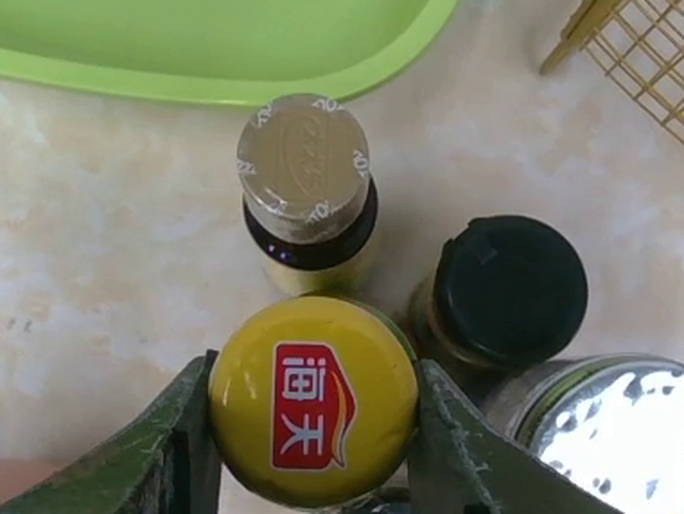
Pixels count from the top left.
Prompt: A guess about which side of the yellow-capped bottle @ (x=315, y=383) the silver-capped jar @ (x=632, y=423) is on turned out incorrect. Which side was guessed, left or right?
Response: Left.

Prompt: If someone blew on the silver-capped jar from the side facing the middle of the photo, which way would it drift in the image, right or left?
Response: Right.

